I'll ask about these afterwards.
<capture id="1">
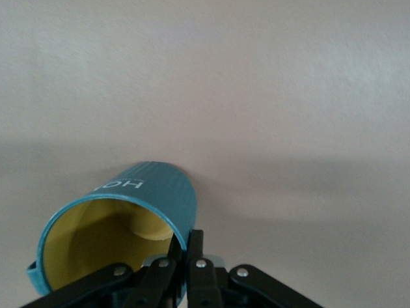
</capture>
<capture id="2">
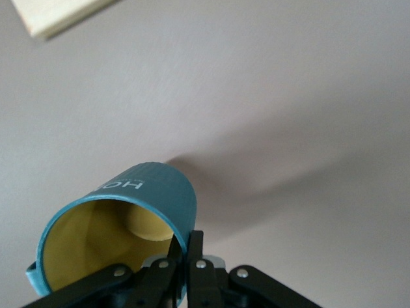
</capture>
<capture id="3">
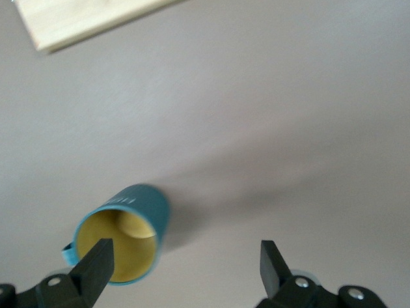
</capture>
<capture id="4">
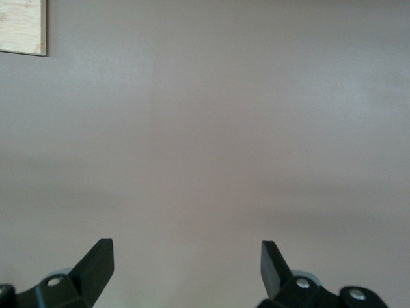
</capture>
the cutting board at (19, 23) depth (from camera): 53.5 centimetres
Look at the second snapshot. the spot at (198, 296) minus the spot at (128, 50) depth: -17.0 centimetres
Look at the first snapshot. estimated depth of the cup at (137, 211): 22.7 centimetres
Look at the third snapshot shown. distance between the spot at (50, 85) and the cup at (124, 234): 21.3 centimetres
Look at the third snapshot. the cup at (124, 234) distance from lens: 32.6 centimetres
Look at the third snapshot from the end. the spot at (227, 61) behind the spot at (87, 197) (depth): 11.6 centimetres
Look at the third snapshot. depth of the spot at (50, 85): 32.1 centimetres
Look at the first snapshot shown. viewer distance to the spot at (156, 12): 20.4 centimetres
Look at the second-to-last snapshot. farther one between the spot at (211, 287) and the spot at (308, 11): The spot at (211, 287)
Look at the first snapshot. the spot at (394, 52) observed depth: 21.0 centimetres
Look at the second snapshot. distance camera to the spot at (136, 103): 26.9 centimetres
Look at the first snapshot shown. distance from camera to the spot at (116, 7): 20.3 centimetres
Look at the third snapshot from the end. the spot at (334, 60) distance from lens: 23.7 centimetres
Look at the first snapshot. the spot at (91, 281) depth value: 10.4 centimetres
